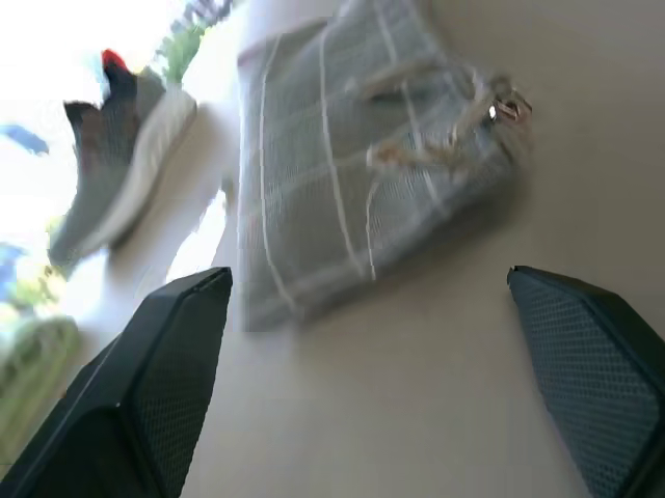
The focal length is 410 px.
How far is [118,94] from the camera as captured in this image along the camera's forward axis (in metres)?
0.453

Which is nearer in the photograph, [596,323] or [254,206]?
[596,323]

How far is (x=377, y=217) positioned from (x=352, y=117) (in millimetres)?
51

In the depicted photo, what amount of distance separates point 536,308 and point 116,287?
0.411m

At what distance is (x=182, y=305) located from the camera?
2.88 inches

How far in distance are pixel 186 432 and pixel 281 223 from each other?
86 mm

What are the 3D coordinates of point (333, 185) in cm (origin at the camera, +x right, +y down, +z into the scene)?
(0.1, -2.3, 14.0)

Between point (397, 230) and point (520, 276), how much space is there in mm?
34

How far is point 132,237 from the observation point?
0.450m

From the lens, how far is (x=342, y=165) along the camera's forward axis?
0.468 feet

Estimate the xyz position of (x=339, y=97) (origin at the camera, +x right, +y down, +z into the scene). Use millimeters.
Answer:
(3, -64, 167)

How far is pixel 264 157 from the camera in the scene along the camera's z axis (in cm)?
18.2

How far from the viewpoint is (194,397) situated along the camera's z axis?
0.251 feet

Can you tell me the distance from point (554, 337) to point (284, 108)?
0.499 ft

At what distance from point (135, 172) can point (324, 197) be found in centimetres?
37.5

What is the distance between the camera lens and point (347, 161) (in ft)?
0.466

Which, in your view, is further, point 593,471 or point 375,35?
point 375,35

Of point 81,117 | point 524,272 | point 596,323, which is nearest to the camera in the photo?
point 596,323

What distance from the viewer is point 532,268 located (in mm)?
93

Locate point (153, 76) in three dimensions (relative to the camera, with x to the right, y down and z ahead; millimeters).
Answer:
(-209, -208, 478)

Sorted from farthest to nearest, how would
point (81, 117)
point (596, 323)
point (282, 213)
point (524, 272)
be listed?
point (81, 117), point (282, 213), point (524, 272), point (596, 323)

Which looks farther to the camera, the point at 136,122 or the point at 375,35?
the point at 136,122

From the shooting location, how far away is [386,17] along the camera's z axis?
0.178 meters
